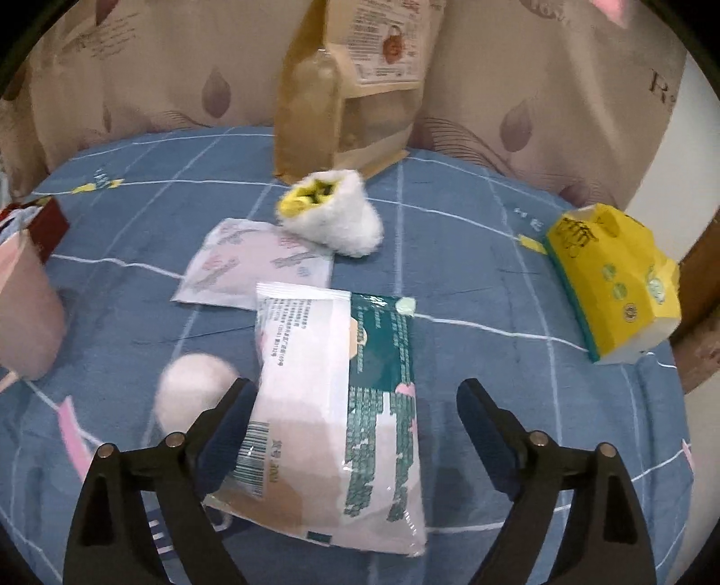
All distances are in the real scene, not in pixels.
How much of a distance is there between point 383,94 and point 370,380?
241mm

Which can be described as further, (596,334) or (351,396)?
(596,334)

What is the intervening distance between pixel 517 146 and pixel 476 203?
6.66 inches

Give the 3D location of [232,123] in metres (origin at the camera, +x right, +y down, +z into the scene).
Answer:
(-0.200, -0.286, 0.333)

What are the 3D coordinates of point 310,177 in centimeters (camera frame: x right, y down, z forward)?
(-3.5, -9.1, 18.0)

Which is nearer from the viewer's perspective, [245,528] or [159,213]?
[245,528]

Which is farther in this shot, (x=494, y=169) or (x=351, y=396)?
(x=494, y=169)

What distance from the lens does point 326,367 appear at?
10.8 cm

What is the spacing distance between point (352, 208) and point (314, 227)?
26mm

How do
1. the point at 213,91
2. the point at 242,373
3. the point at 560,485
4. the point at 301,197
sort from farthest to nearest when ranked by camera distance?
the point at 213,91, the point at 301,197, the point at 242,373, the point at 560,485

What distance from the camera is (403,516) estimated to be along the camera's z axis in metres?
0.078

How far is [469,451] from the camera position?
126 millimetres

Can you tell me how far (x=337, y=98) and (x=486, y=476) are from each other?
0.260 meters

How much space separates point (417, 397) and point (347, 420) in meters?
0.059

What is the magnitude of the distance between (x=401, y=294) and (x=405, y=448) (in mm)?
107

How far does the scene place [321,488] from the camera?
0.080 m

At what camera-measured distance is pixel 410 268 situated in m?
0.197

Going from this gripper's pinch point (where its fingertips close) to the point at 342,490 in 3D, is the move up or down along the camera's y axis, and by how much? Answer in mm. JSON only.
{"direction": "down", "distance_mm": 28}

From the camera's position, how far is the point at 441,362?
0.157 metres

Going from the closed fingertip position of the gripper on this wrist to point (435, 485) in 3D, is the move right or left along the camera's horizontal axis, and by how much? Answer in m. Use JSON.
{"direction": "right", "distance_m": 0.037}

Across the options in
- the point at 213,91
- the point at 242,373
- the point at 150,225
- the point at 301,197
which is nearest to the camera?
the point at 242,373

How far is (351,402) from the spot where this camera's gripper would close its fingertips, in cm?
2.9

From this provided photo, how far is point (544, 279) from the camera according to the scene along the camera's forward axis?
0.221 metres

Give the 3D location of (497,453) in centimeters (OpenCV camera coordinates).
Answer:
(4.4, 4.7, 7.0)

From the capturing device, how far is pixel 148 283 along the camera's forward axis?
155 mm

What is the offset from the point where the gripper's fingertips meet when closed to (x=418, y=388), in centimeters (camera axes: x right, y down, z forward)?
(3.2, 0.9, 1.7)

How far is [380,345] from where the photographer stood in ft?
0.389
